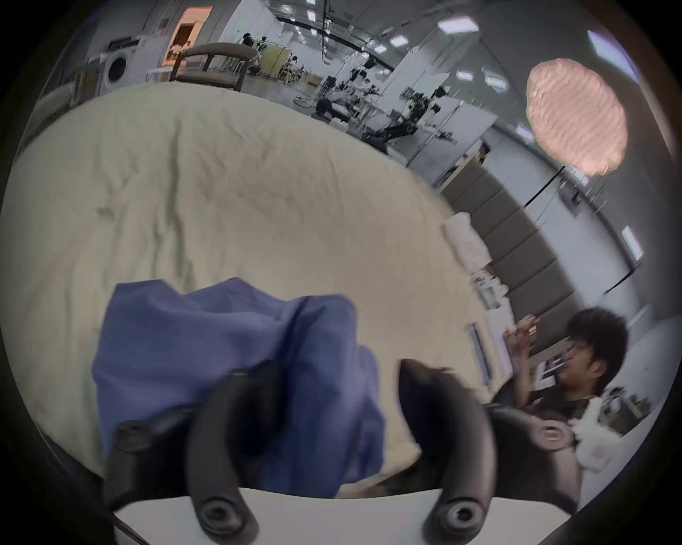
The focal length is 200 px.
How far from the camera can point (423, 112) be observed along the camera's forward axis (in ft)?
6.20

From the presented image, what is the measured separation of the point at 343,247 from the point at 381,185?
389 millimetres

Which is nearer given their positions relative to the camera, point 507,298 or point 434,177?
point 507,298

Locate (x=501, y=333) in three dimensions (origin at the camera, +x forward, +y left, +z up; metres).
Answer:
(0.529, -0.548, -0.207)

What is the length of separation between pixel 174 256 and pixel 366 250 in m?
0.28

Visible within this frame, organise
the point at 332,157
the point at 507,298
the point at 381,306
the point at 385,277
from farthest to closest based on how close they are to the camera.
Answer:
the point at 507,298
the point at 332,157
the point at 385,277
the point at 381,306

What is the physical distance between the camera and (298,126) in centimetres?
55.7

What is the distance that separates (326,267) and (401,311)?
0.14 meters

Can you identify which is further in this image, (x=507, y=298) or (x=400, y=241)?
(x=507, y=298)

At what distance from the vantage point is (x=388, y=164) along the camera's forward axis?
84.5 centimetres

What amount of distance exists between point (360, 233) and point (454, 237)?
472mm

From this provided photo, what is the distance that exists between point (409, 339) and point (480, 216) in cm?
100.8

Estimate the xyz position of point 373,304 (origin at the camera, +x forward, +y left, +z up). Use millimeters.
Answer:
(274, -45, -44)

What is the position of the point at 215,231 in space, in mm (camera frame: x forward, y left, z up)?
(198, 143, 47)

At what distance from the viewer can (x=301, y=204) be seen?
1.016 feet

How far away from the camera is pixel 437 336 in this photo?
31.7cm

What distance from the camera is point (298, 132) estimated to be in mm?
515

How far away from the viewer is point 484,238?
87.6cm

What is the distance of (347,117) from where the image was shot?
305.7 cm

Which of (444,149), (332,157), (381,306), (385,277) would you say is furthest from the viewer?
(444,149)

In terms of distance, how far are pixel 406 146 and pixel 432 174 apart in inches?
50.01

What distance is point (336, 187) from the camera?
0.41 meters
